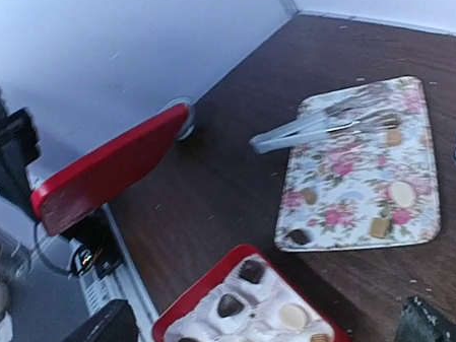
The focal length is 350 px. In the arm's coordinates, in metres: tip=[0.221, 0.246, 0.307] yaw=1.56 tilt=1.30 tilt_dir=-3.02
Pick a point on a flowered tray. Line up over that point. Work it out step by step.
Flowered tray: pixel (360, 190)
Spot straight below the gripper: below the picture
Offset right in the picture ~ 0.011 m
Offset up in the picture ~ 0.262 m
Picture right, in the arm's axes = (cos(yaw), sin(yaw)) = (cos(1.56), sin(1.56)) = (0.011, 1.000)
Picture up, in the arm's axes = (-sin(yaw), cos(yaw)) = (-1.000, 0.011)
Move = offset right * picture right + offset up * picture up = 0.011 * (0.011, 1.000) + 0.262 * (-1.000, 0.011) = (-0.262, 0.014) m
Goal = tip + move = (0.221, 0.246) + (-0.262, 0.014) = (-0.041, 0.260) m
Distance to move = sqrt((-0.262)**2 + 0.014**2) = 0.262 m
Lined up to begin with (within 0.02 m)? 0.262 >= 0.02, so no
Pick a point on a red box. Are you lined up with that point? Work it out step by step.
Red box: pixel (186, 303)
Spot straight below the gripper: below the picture
Offset right in the picture ~ -0.233 m
Offset up in the picture ~ 0.133 m
Picture right, in the arm's axes = (cos(yaw), sin(yaw)) = (cos(1.56), sin(1.56)) = (0.011, 1.000)
Picture up, in the arm's axes = (-sin(yaw), cos(yaw)) = (-1.000, 0.011)
Move = offset right * picture right + offset up * picture up = -0.233 * (0.011, 1.000) + 0.133 * (-1.000, 0.011) = (-0.136, -0.232) m
Goal = tip + move = (0.221, 0.246) + (-0.136, -0.232) = (0.085, 0.014) m
Distance to move = sqrt((-0.136)**2 + (-0.232)**2) = 0.269 m
Lined up (within 0.02 m)? 0.269 >= 0.02, so no
